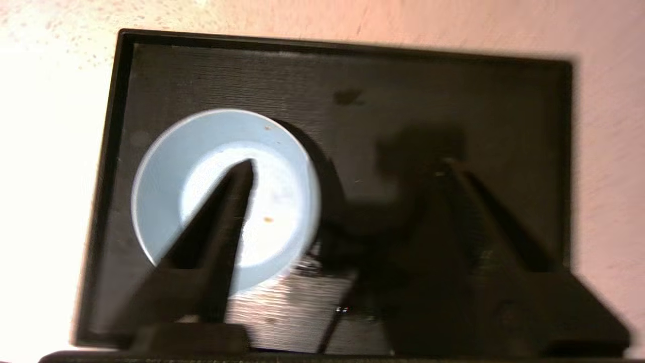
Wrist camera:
### I'd like the distance from the camera to the point at [181, 103]. In mm, please. Number only.
266

### How far is the point at [181, 103] from the point at [373, 189] (mm)? Number only.
172

### How far back from the lens is the point at [139, 181] (mm)? Number only.
222

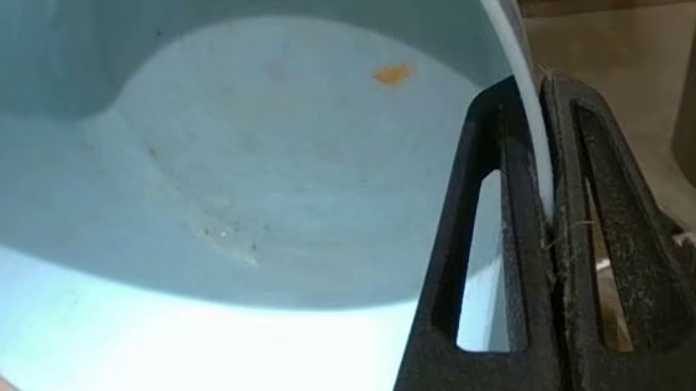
### I'd like the distance from the camera to the point at [692, 148]. In mm, please. Number only.
981

### How far is the point at [188, 106] from the point at [655, 74] (mm)? Number only.
1118

### How far back from the lens is the point at [188, 106] (mm)? Number only.
191

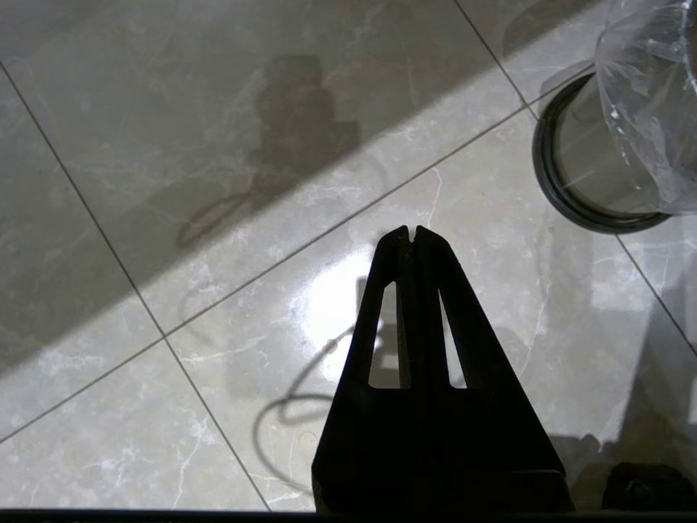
### I'd like the distance from the camera to the point at [370, 88]. In mm, please. Number only.
691

### How far is the point at [632, 338] from the point at [447, 116] (mm)? Number only.
408

### How far back from the lens is the point at [632, 338] (mm)? Number only.
633

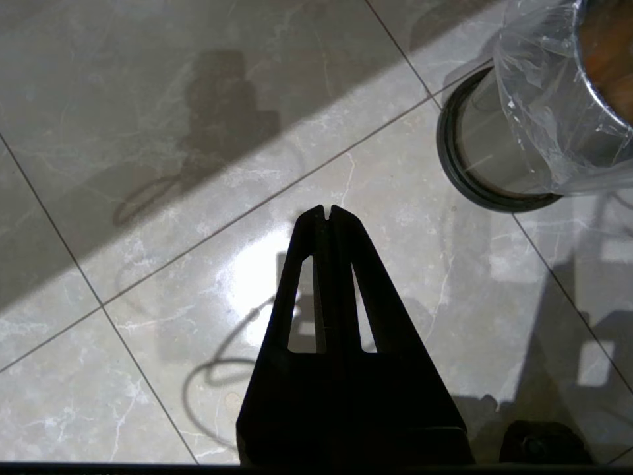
### I'd like the distance from the camera to the point at [23, 213]. In mm, please. Number only.
643

### How far is the point at [482, 440] from the point at [512, 117] (mm)? Number only.
456

### How far back from the lens is the point at [512, 117] (mm)? Number only.
472

